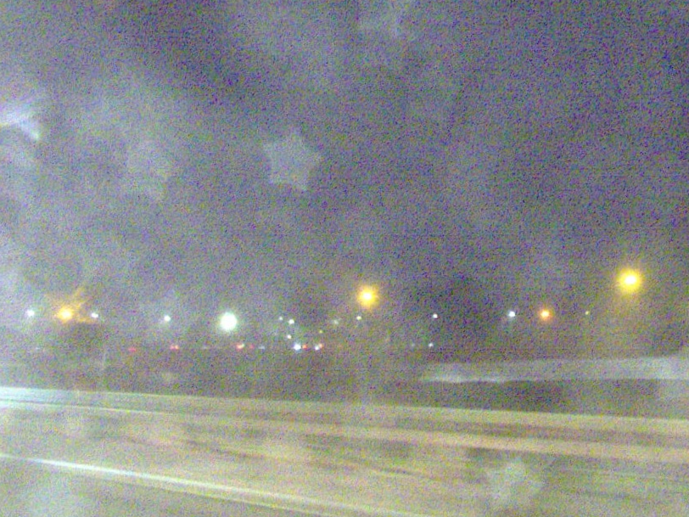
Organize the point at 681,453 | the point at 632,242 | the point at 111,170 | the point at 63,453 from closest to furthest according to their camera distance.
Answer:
the point at 111,170 → the point at 681,453 → the point at 63,453 → the point at 632,242

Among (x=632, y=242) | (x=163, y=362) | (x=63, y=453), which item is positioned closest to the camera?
(x=63, y=453)

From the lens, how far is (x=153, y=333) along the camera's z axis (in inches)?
705

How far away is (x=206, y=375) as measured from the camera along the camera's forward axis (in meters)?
18.3

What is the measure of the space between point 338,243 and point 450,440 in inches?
618

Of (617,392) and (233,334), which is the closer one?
(617,392)

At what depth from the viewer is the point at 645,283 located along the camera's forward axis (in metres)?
13.9

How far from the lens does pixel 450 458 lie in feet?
31.0

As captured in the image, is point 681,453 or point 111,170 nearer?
point 111,170

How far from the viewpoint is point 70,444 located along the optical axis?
10.7 metres

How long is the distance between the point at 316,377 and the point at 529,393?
4.54 m

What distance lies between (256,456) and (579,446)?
4795mm

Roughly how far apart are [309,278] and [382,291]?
85.1 inches

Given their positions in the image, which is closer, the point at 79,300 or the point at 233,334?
the point at 233,334

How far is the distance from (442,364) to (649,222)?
3.81 meters

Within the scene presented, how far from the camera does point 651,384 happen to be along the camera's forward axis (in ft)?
33.3

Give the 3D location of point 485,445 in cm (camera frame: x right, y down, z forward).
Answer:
(114, 146, 667)

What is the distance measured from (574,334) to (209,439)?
5.47 meters

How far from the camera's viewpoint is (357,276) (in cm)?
2212

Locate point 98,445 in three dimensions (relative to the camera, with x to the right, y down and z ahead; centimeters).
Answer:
(-302, 223, 1046)

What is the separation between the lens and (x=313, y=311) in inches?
883

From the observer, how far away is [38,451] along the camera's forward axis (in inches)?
419

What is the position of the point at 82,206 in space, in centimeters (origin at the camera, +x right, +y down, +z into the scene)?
(-88, -17, 295)
